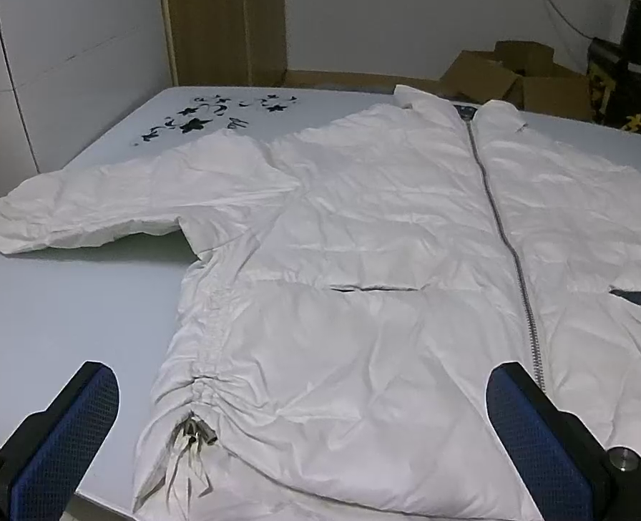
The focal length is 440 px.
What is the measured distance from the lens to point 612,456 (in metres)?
0.066

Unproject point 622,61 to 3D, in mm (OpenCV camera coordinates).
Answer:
(1163, -733, 1251)

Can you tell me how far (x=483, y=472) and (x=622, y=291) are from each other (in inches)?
9.14

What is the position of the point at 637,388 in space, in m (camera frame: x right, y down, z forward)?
(0.240, 0.100, 0.259)

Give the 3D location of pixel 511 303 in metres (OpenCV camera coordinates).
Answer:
(0.162, 0.037, 0.348)

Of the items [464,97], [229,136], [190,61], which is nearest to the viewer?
[229,136]

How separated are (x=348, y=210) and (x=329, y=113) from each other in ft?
1.247

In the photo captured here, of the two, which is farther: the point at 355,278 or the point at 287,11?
the point at 287,11

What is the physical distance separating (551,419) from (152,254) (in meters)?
0.456

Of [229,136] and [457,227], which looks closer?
[457,227]

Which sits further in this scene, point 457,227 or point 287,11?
point 287,11

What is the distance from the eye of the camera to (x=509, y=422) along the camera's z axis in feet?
0.320

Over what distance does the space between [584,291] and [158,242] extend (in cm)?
45.1

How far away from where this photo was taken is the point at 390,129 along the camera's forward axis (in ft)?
1.918

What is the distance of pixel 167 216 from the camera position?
430mm

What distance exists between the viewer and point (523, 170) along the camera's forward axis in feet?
1.719

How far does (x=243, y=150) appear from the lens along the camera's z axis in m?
0.541

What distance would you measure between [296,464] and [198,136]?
1.971 feet

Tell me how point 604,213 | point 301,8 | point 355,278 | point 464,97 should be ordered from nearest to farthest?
point 355,278
point 604,213
point 464,97
point 301,8

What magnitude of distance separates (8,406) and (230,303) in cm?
23.5

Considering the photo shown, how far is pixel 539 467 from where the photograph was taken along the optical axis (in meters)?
0.081

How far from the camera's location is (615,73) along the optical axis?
4.290 feet

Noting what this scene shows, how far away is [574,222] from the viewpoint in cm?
43.7
